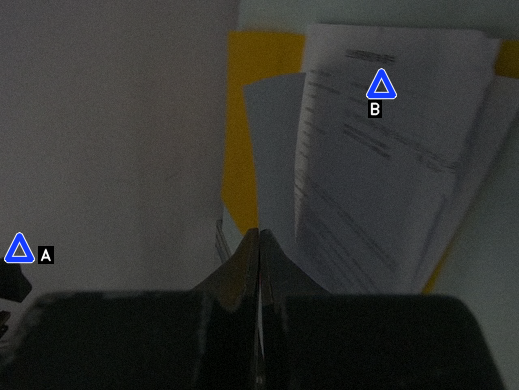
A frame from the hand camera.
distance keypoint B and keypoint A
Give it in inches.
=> approximately 30 inches
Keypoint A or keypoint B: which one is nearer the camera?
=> keypoint B
